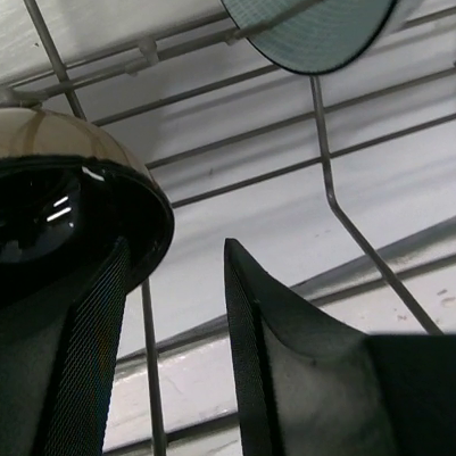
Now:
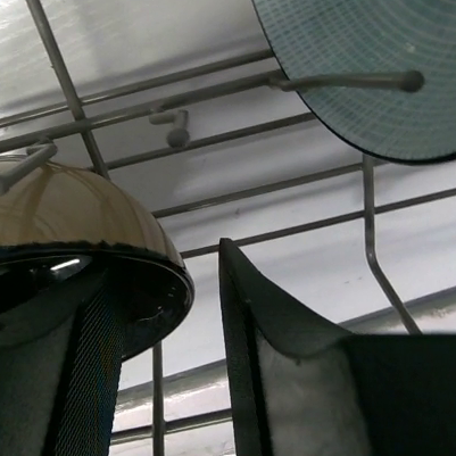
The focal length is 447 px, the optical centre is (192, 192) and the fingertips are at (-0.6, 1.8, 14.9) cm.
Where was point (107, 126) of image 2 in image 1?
[88, 86]
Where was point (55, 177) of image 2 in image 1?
[47, 118]
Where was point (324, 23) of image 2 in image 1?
out of view
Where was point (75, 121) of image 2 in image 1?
[60, 82]
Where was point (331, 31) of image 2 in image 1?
out of view
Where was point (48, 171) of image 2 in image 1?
[41, 113]
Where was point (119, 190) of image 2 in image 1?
[105, 132]
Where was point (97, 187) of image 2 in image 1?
[85, 127]
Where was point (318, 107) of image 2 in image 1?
[266, 48]
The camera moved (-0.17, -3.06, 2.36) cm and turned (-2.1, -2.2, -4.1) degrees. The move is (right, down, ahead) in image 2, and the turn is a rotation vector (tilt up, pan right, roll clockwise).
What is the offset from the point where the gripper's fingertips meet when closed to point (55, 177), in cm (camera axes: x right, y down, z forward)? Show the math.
Same point in image 1: (47, 118)
Lens distortion: small
Without the rotation = (47, 118) rotated by (2.1, 2.2, 4.1) degrees = (71, 92)
Parallax in y = 92 - 177 = -85 px
Pixels from centre = 92 - 192 = -100 px
Depth = (focal length * move down - pixels from centre * move ahead) / parallax = (447 * (-3.06) - (-100) * 2.36) / (-85) = (-1367.82 - (-236)) / (-85) = -1131.82 / (-85) = 13.3 cm
Right of the camera = (x - centre x) * depth / focal length = (55 - 192) * 13.3 / 447 = -4.1 cm
Down from the camera = (y - centre y) * depth / focal length = (177 - 192) * 13.3 / 447 = -0.4 cm
From the fingertips = (right, down, depth) - fingertips = (-4.1, -0.4, 13.3) - (-0.6, 1.8, 14.9) = (-3.5, -2.2, -1.6) cm
Between the fingers? no
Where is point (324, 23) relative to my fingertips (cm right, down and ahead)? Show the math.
Same point in image 1: out of view, so can't triangulate
Depth: about 13.5 cm
Right of the camera = (x - centre x) * depth / focal length = (324 - 192) * 13.5 / 447 = 4.0 cm
Down from the camera = (y - centre y) * depth / focal length = (23 - 192) * 13.5 / 447 = -5.1 cm
From the fingertips = (right, down, depth) - fingertips = (4.0, -5.1, 13.5) - (-0.6, 1.8, 14.9) = (4.6, -6.9, -1.4) cm
Between the fingers? no
